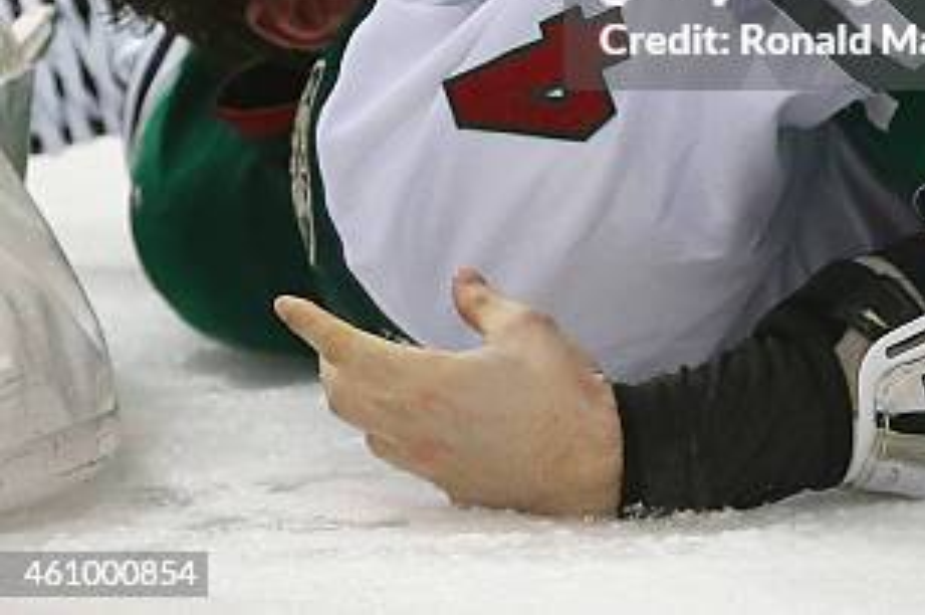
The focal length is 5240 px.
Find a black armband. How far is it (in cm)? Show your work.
Location: (739, 423)
Edges: (625, 480), (842, 372)
Size in pixels = √((842 − 625)² + (480 − 372)²) = 242 px
Actual size ≈ 11.9 cm
Distance = focal length × actual size / size in pixels = 5240 × 11.9 / 242 = 257.7 cm
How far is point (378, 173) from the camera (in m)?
2.711
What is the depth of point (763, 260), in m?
2.727
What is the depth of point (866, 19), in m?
2.586
